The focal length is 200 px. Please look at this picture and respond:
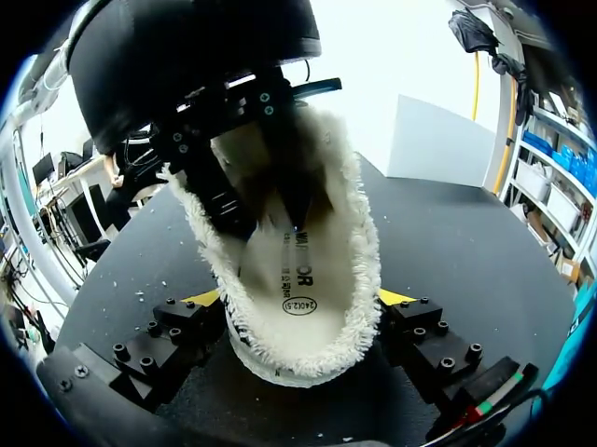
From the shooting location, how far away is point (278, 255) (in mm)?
121

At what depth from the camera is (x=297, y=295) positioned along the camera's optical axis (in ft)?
0.33

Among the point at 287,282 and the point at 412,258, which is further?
the point at 412,258

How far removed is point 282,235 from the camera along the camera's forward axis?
0.432ft

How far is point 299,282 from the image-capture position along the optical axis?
0.11 m

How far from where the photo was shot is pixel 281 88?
82mm

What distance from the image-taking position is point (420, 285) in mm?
126

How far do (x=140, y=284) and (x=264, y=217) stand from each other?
0.397 feet

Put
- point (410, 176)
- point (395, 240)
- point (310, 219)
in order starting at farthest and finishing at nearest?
point (410, 176)
point (395, 240)
point (310, 219)

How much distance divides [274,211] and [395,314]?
0.328 ft

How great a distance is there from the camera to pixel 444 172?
0.966 ft

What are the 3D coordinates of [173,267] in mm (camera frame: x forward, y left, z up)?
(135, 105, -38)

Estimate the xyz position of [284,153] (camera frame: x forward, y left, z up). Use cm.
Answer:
(10.9, 0.9, 3.9)

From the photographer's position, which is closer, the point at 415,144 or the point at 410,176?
the point at 415,144

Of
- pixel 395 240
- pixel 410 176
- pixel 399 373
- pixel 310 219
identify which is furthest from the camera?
pixel 410 176

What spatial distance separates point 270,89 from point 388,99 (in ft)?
0.87

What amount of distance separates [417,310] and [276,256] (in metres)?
0.09

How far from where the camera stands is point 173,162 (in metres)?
0.08

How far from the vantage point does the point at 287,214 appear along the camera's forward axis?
0.441ft

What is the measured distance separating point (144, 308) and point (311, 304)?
12.1cm

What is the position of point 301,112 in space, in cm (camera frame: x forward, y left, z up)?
(9.8, -0.1, 6.1)

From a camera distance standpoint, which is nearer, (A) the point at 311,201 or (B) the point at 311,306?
(B) the point at 311,306

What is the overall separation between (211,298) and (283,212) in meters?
0.07
